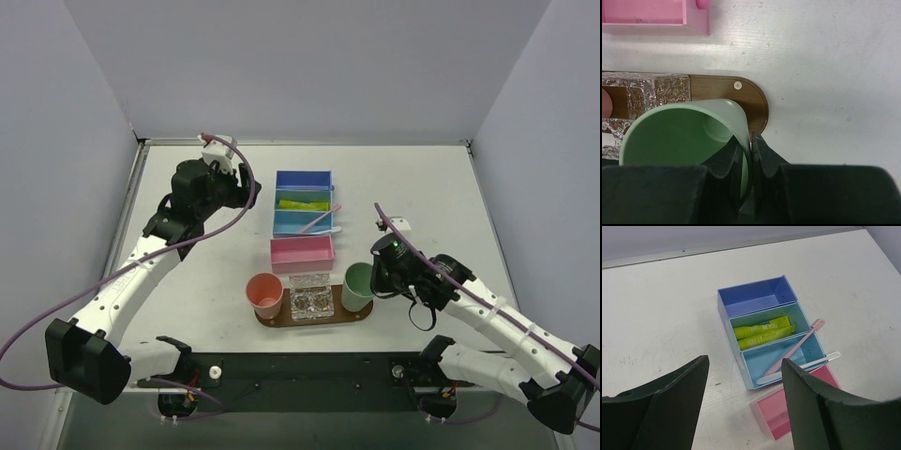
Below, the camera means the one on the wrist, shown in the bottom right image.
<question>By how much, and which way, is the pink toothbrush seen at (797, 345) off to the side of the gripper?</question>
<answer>0.102 metres right</answer>
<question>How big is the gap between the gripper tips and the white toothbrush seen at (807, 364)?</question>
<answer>Approximately 0.259 metres</answer>
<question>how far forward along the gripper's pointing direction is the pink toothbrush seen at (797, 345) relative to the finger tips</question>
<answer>Approximately 0.157 metres</answer>
